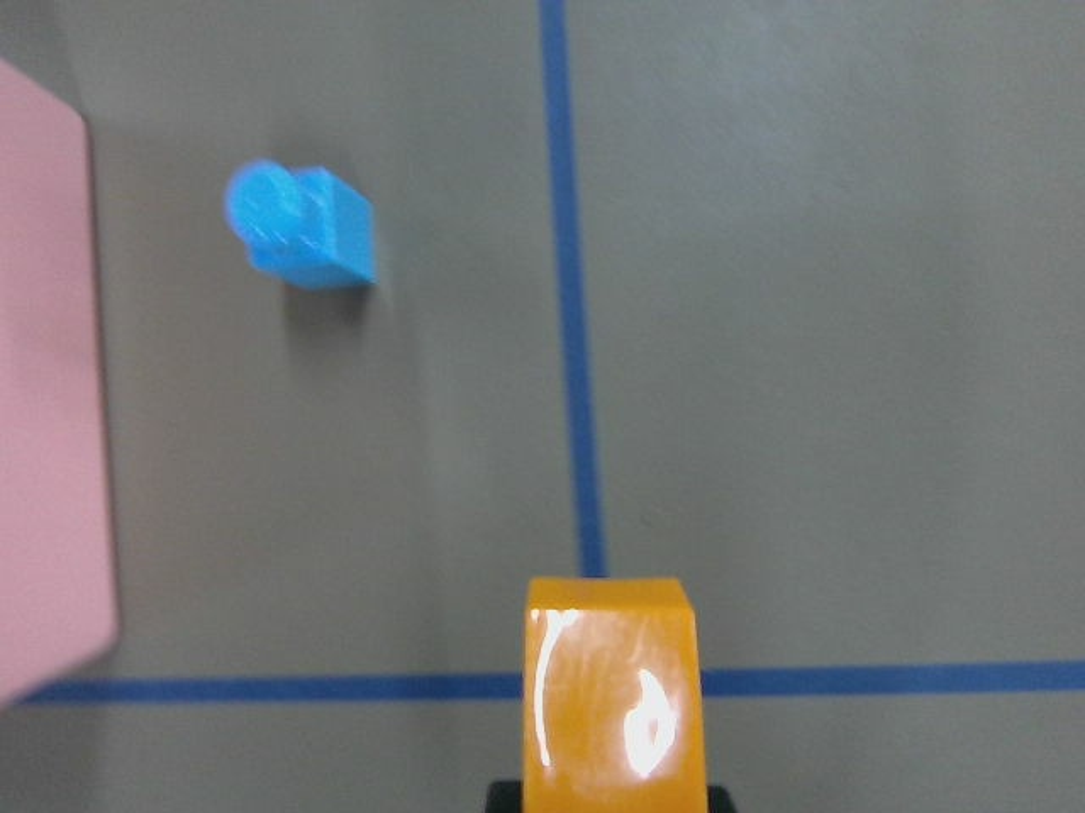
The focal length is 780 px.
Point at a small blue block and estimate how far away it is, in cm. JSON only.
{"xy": [302, 224], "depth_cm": 26.4}
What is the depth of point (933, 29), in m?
0.273
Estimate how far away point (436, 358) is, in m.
0.300
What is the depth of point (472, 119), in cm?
30.2
